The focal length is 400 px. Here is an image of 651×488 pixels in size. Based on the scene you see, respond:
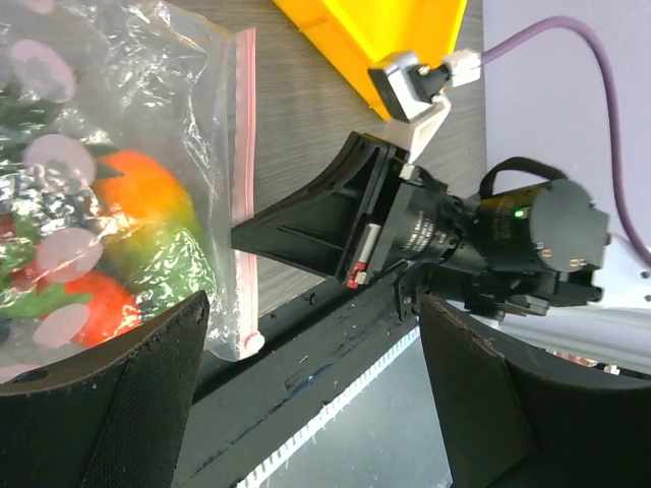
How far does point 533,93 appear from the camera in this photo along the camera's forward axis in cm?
71.0

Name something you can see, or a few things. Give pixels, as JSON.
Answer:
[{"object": "clear floppy plastic zip-top bag", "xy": [152, 92]}]

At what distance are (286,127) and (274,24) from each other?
9.0 centimetres

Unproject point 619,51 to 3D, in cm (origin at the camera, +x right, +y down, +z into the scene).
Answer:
(45.9, -30.5, 61.8)

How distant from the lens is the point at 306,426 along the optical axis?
0.45 meters

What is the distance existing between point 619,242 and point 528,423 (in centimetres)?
31.2

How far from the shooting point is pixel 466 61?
0.24 meters

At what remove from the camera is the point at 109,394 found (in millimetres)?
74

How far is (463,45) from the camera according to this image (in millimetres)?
644

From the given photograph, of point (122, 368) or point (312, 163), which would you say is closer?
point (122, 368)

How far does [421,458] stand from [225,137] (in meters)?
0.62

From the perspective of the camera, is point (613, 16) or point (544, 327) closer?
point (613, 16)

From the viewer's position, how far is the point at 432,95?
0.810ft

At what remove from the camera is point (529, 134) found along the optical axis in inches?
28.98

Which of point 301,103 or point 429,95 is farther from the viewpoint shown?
point 301,103

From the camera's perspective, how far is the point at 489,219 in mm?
257

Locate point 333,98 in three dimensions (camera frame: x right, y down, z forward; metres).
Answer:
(0.007, -0.158, 0.425)

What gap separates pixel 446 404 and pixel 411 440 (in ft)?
1.98
